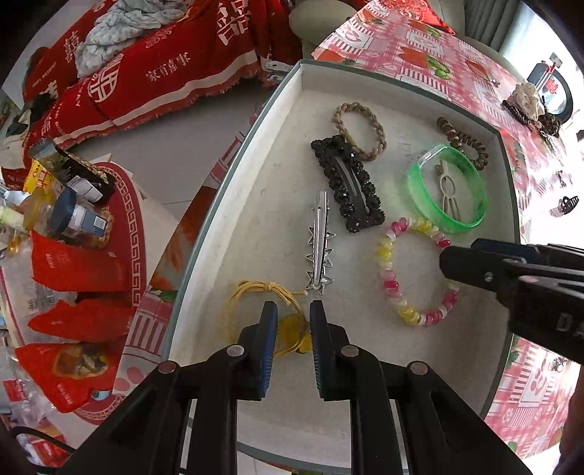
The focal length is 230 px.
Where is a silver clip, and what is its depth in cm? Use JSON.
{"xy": [319, 258], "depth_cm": 13.6}
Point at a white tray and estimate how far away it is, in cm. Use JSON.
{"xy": [254, 233], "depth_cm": 14.7}
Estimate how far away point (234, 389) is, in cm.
6.3
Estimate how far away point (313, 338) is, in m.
0.09
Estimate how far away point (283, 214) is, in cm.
14.9
